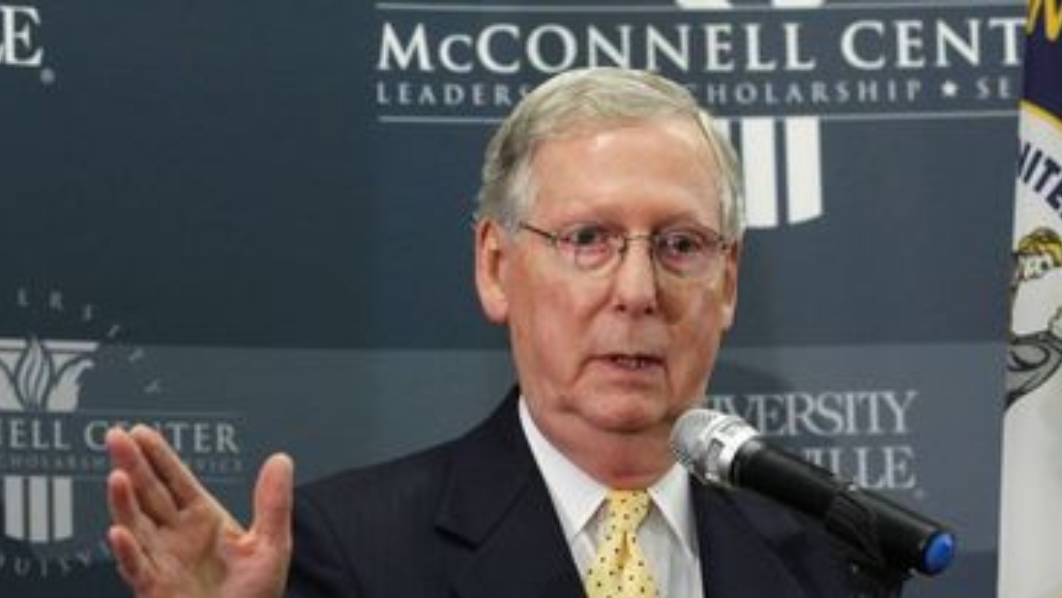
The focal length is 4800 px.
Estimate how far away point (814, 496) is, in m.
4.875
